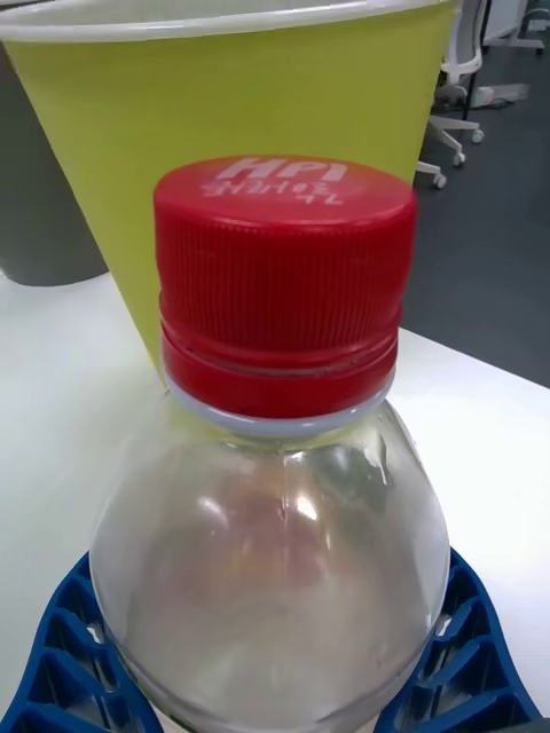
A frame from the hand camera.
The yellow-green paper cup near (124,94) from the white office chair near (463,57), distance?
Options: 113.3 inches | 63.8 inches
113.3 inches
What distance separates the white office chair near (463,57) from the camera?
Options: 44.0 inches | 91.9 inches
91.9 inches
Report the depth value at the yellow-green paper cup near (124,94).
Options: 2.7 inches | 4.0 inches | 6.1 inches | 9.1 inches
6.1 inches
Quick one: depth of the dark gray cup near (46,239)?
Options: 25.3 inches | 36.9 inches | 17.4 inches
17.4 inches
